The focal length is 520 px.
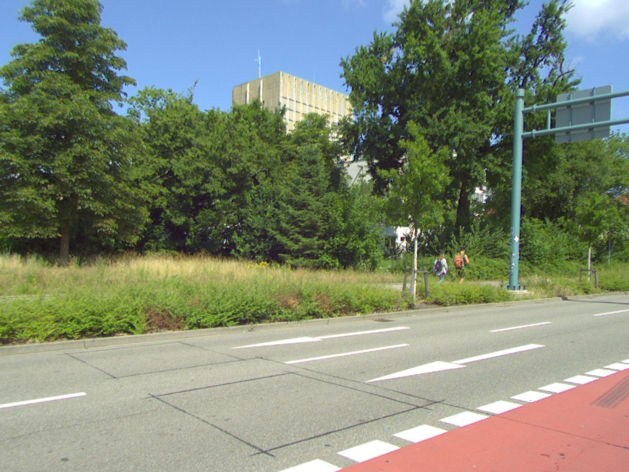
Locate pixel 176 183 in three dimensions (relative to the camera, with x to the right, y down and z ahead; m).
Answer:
(-7.46, -2.74, 27.72)

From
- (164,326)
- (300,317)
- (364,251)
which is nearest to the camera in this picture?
(164,326)

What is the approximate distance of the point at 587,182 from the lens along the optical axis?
4310 centimetres

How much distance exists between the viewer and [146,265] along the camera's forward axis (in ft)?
66.4

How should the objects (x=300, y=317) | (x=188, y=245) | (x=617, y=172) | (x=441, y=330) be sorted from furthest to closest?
1. (x=617, y=172)
2. (x=188, y=245)
3. (x=300, y=317)
4. (x=441, y=330)

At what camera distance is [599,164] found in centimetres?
4101

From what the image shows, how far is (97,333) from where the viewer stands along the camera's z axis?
9040 mm

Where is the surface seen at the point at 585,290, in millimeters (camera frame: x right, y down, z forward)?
(11715, 2322, 23821)

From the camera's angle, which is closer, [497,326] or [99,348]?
[99,348]

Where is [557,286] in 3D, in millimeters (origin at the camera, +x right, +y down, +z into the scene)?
(9784, 1978, 22045)

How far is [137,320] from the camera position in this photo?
9433 mm

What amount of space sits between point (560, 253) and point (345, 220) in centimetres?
1889

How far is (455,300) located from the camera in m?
16.9

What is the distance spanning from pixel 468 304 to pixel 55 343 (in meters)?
12.6

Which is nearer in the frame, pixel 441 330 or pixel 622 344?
pixel 622 344

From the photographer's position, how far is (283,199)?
31.7 meters

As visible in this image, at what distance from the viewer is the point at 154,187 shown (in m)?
27.1

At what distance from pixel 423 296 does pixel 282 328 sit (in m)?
7.66

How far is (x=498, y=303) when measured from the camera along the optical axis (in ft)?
58.3

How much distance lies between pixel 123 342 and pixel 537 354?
697 cm

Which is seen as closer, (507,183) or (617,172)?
(507,183)

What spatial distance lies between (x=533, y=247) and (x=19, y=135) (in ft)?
103

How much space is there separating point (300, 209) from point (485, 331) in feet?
60.9
